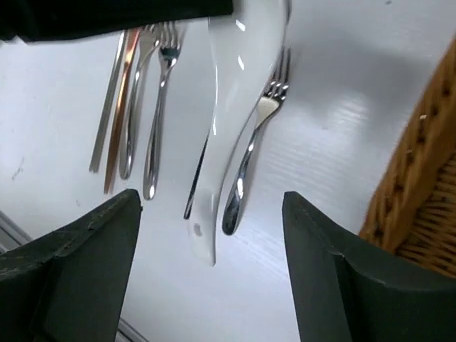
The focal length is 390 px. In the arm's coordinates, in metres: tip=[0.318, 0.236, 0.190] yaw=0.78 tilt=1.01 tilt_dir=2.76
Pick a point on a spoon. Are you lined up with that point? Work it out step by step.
Spoon: at (246, 38)
Where the gripper would land if lowered straight down: (340, 178)
Gap right in the picture ≈ 0.010 m (measured parallel to the ground, though from here the point appears left of the landing spot)
Gap up in the picture ≈ 0.063 m
Picture right, in the arm's axes = (cos(yaw), sin(yaw)) = (cos(0.78), sin(0.78)) = (0.711, 0.703)
Picture up, in the arm's axes = (-sin(yaw), cos(yaw)) = (-0.703, 0.711)
Move = gap right × picture right + gap up × picture up = 0.010 × (0.711, 0.703) + 0.063 × (-0.703, 0.711) = (-0.037, 0.052) m
Goal = tip + move = (0.318, 0.236) + (-0.037, 0.052) = (0.281, 0.288) m
Distance to move = √((-0.037)² + 0.052²) = 0.064 m
Lined up (within 0.02 m)? 0.064 ≥ 0.02, so no
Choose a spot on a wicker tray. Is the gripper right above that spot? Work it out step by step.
Wicker tray: at (452, 208)
Where the gripper would land if lowered straight down: (340, 178)
Gap right in the picture ≈ 0.074 m
Gap up in the picture ≈ -0.017 m
Picture right, in the arm's axes = (cos(yaw), sin(yaw)) = (cos(0.78), sin(0.78)) = (0.711, 0.703)
Picture up, in the arm's axes = (-sin(yaw), cos(yaw)) = (-0.703, 0.711)
Move = gap right × picture right + gap up × picture up = 0.074 × (0.711, 0.703) + (-0.017) × (-0.703, 0.711) = (0.065, 0.040) m
Goal = tip + move = (0.318, 0.236) + (0.065, 0.040) = (0.383, 0.276) m
Distance to move = √(0.065² + 0.040²) = 0.076 m
Lined up (within 0.02 m)? 0.076 ≥ 0.02, so no
